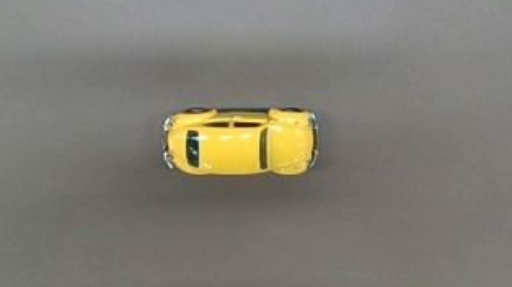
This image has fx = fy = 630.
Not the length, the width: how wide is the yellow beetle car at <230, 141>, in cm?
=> roughly 4.7 centimetres
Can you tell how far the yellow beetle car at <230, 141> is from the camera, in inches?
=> roughly 17.1 inches
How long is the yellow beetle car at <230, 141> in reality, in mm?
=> roughly 108 millimetres
